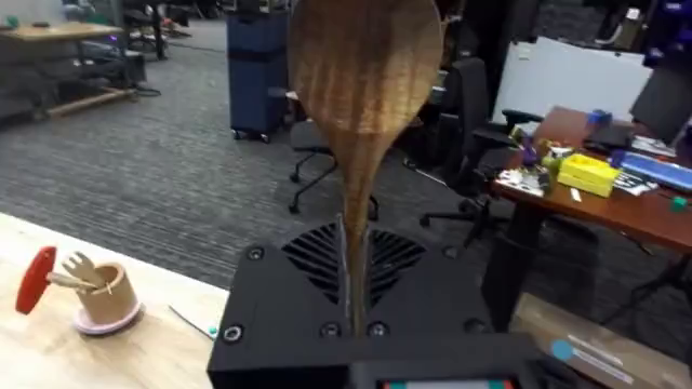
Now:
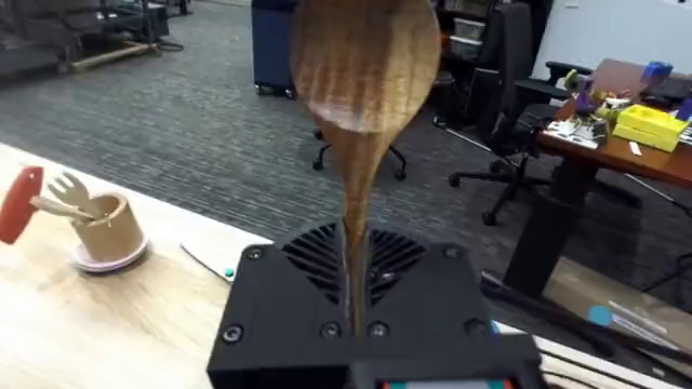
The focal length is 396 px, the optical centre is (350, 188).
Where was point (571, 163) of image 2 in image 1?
[524, 208]
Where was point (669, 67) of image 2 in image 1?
[609, 115]
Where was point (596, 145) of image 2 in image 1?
[541, 192]
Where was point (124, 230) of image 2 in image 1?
[121, 296]
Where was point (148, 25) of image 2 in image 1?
[125, 71]
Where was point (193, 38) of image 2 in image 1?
[169, 83]
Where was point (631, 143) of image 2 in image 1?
[573, 189]
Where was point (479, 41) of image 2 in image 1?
[443, 88]
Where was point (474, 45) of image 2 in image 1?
[439, 91]
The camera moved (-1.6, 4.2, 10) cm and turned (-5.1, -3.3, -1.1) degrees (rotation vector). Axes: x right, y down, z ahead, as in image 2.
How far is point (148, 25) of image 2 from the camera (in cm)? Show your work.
In image 1: (125, 71)
Lens distortion: small
With the camera's turn undone = (125, 71) rotated by (5.1, 3.3, 1.1) degrees = (150, 32)
Parallax in y = 32 - 25 = 7 px, too small to triangulate
Estimated depth ≈ 365.8 cm
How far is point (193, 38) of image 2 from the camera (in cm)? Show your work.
In image 1: (169, 83)
Lens distortion: small
With the camera's turn undone = (169, 83) rotated by (5.1, 3.3, 1.1) degrees = (194, 44)
Parallax in y = 44 - 38 = 6 px, too small to triangulate
Estimated depth ≈ 486.2 cm
